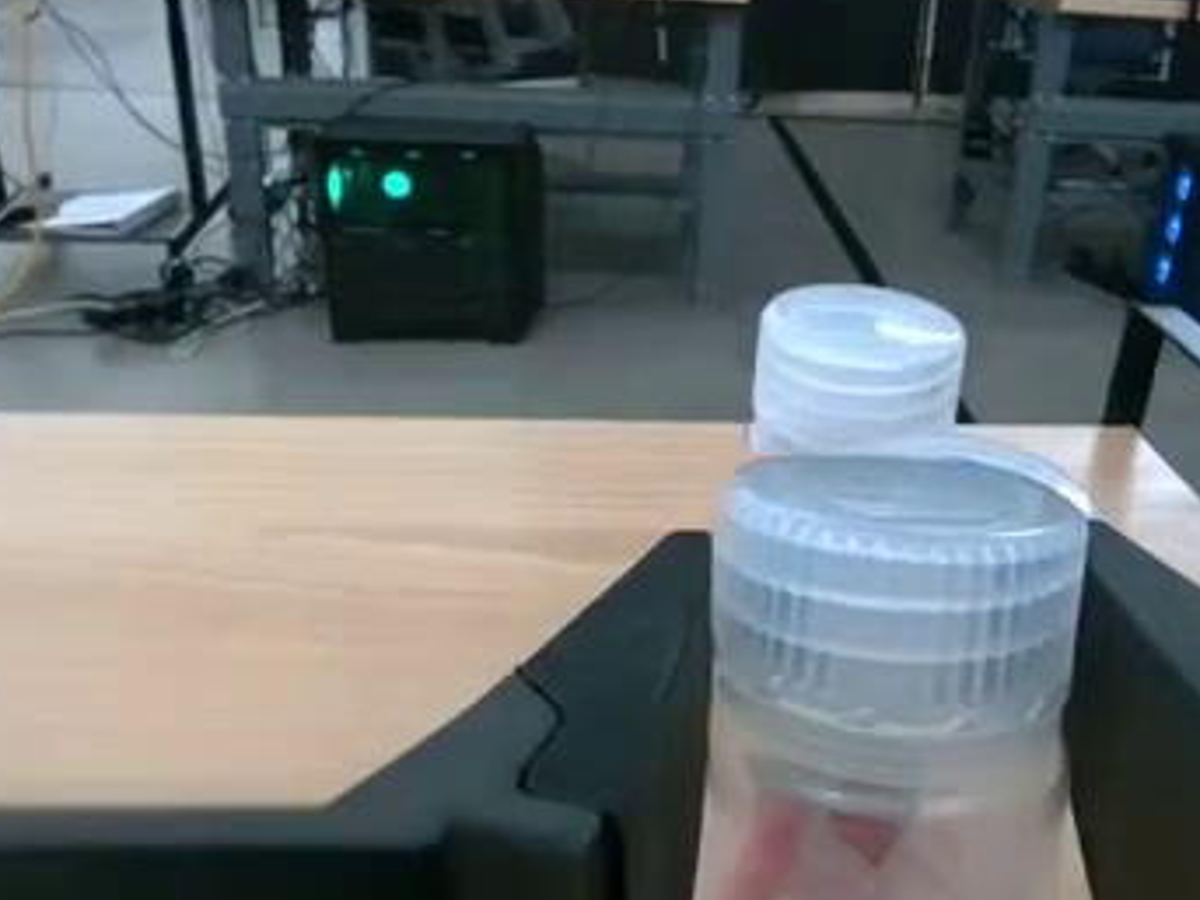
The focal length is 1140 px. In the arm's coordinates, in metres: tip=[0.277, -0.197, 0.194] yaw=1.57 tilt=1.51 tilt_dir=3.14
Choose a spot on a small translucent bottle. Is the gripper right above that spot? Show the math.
Small translucent bottle: at (893, 558)
Going straight down, the gripper lands at: (854, 588)
Offset right in the picture ≈ 0.001 m
Offset up in the picture ≈ -0.015 m (measured in the arm's xy plane; from this camera angle, the point appears above the landing spot)
Picture right, in the arm's axes = (cos(yaw), sin(yaw)) = (cos(1.57), sin(1.57)) = (0.001, 1.000)
Picture up, in the arm's axes = (-sin(yaw), cos(yaw)) = (-1.000, 0.001)
Move = offset right × picture right + offset up × picture up = 0.001 × (0.001, 1.000) + (-0.015) × (-1.000, 0.001) = (0.015, 0.001) m
Goal = tip + move = (0.277, -0.197) + (0.015, 0.001) = (0.292, -0.196) m
Length of the move = √(0.015² + 0.001²) = 0.015 m
Lined up (within 0.02 m)? 0.015 < 0.02, so yes
